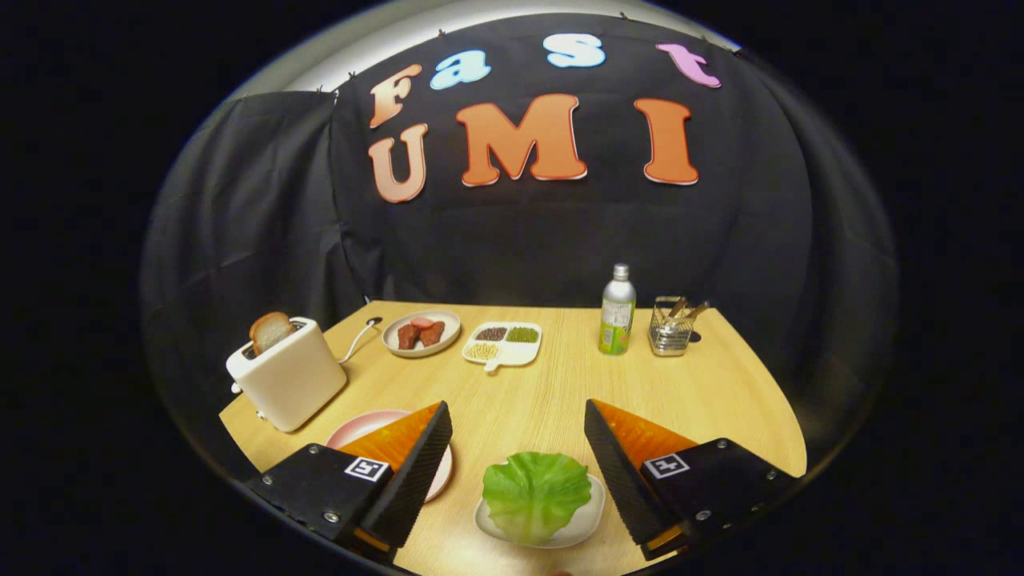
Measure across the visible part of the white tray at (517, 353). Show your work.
Physical span ≈ 15.3 cm
Edge pixels: (463, 346), (538, 346)
Span in the image = 538 − 463 = 75 px
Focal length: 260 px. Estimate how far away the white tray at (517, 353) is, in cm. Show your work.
Distance = focal length × physical span ÷ span in the image = 260 × 15.3 ÷ 75 = 53.0 cm
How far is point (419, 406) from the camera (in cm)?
37.7
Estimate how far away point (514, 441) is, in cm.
30.6
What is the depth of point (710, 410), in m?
0.285
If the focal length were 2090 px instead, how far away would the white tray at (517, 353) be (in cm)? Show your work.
Distance = focal length × physical span ÷ span in the image = 2090 × 15.3 ÷ 75 = 426.4 cm
